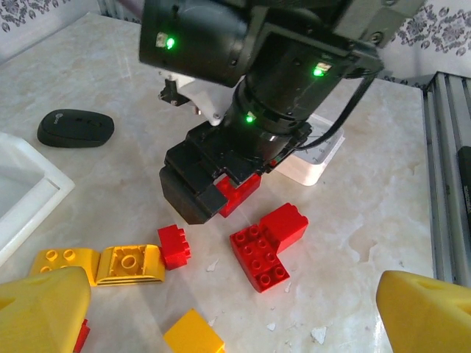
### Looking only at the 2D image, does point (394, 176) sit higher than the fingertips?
yes

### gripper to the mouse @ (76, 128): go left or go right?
left

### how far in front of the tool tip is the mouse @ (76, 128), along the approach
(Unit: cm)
29.3 centimeters

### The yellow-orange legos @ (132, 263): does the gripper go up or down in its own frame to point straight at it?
down

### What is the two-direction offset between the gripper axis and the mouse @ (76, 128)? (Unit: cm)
20.3 centimeters left, then 3.3 centimeters down

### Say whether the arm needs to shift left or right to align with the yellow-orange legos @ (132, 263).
left

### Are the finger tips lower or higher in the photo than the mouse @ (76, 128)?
lower

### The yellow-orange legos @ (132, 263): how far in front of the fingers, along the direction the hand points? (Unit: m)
0.140 meters

